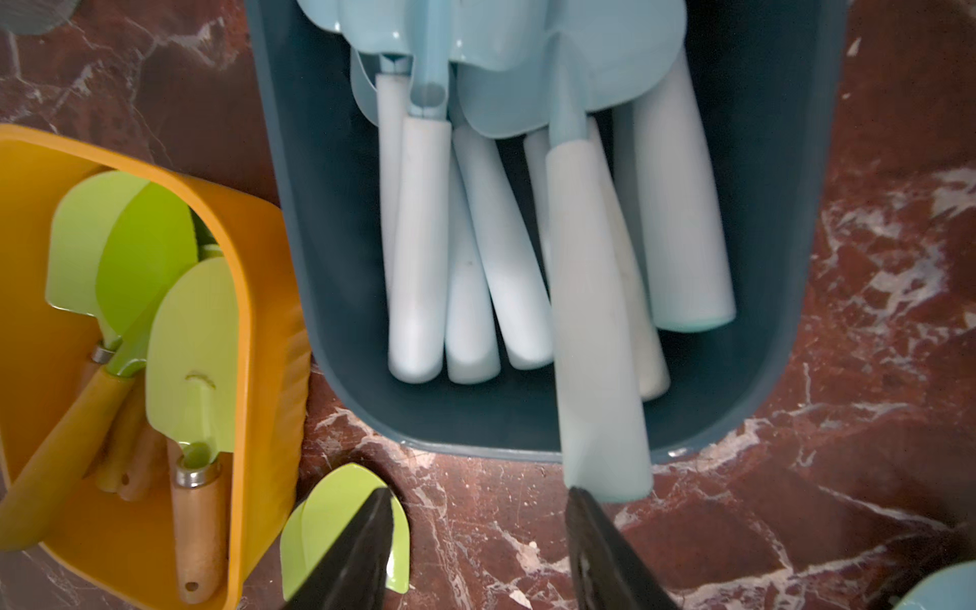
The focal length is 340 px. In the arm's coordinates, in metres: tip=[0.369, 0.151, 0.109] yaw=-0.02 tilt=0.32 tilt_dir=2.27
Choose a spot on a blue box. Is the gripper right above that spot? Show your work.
Blue box: at (327, 265)
Where the gripper would land: (508, 399)
Gap right in the picture: about -0.078 m
Gap up in the picture: about 0.052 m
Picture right, in the arm's axes = (cos(yaw), sin(yaw)) = (cos(-0.02), sin(-0.02)) = (1.000, -0.020)
Picture up, in the arm's axes = (-sin(yaw), cos(yaw)) = (0.020, 1.000)
Move = gap right * picture right + gap up * picture up = -0.078 * (1.000, -0.020) + 0.052 * (0.020, 1.000) = (-0.077, 0.054) m
Goal = tip + move = (0.369, 0.151) + (-0.077, 0.054) = (0.292, 0.205) m
Distance to move = sqrt((-0.077)^2 + 0.054^2) = 0.094 m
Lined up (within 0.02 m)? 0.094 >= 0.02, so no
